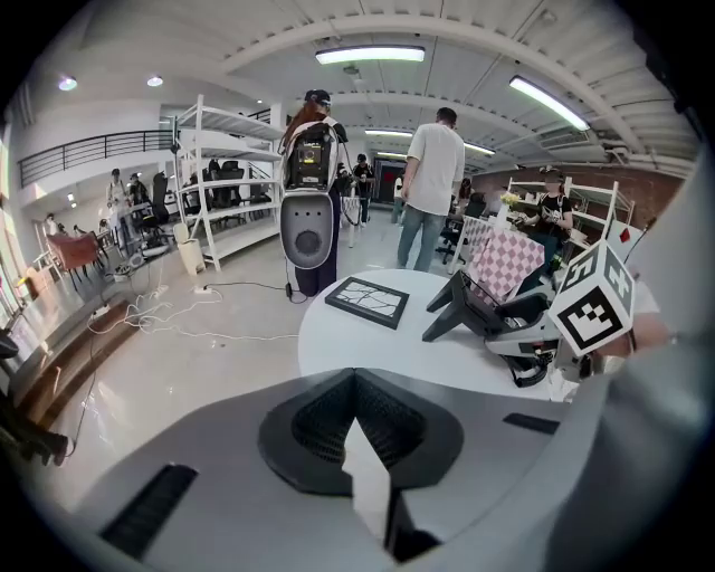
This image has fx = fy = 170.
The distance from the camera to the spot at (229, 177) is 1.99 meters.
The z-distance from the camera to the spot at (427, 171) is 1.17 meters.
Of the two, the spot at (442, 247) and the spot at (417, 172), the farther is the spot at (442, 247).
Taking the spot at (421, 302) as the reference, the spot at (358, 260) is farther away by 1.81 meters.
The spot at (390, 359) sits 0.24 meters from the camera.
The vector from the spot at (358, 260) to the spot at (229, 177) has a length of 2.40 meters.
